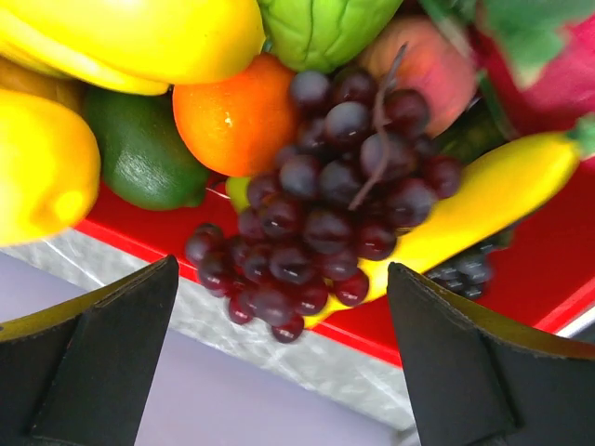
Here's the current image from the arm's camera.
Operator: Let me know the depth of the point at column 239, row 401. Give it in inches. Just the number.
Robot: 14.8
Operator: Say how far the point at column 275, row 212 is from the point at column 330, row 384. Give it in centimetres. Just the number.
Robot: 29.6
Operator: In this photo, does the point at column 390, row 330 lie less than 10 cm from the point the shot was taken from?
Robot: Nope
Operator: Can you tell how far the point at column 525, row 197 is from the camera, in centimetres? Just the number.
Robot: 15.6
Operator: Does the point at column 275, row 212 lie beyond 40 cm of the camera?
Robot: Nope
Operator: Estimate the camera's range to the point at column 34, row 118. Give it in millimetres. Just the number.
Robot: 156
